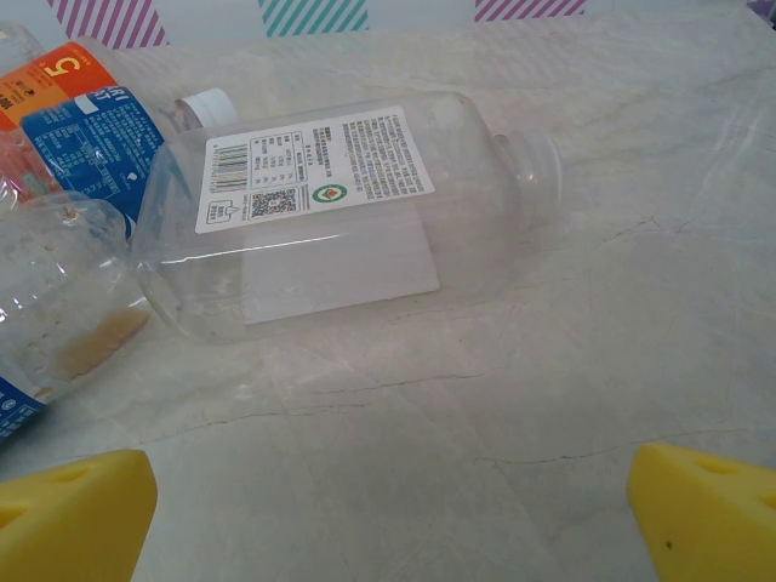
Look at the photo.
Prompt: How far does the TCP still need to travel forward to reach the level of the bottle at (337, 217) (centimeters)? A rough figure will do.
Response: 9 cm

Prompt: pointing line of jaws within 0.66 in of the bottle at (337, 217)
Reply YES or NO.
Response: NO

